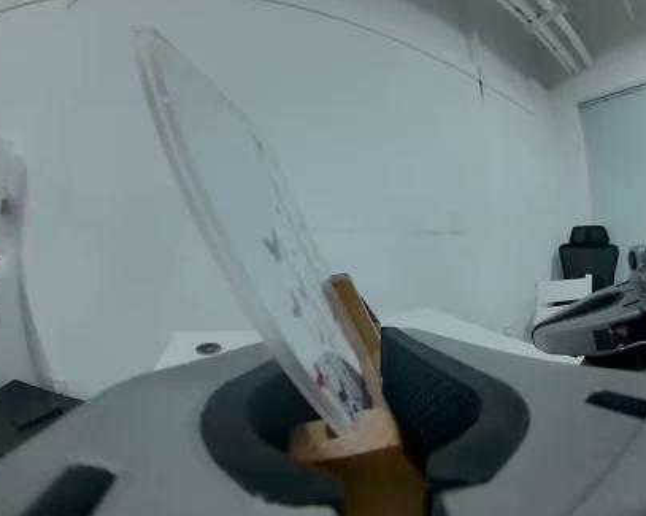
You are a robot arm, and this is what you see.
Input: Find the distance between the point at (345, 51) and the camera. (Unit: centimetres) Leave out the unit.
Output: 87
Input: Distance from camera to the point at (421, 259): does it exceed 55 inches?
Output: no
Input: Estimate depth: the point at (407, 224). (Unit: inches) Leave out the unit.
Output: 42
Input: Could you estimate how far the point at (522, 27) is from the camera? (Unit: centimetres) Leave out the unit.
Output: 132
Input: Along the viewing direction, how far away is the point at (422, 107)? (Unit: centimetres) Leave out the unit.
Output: 102
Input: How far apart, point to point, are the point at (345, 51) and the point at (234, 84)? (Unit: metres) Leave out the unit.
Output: 0.55
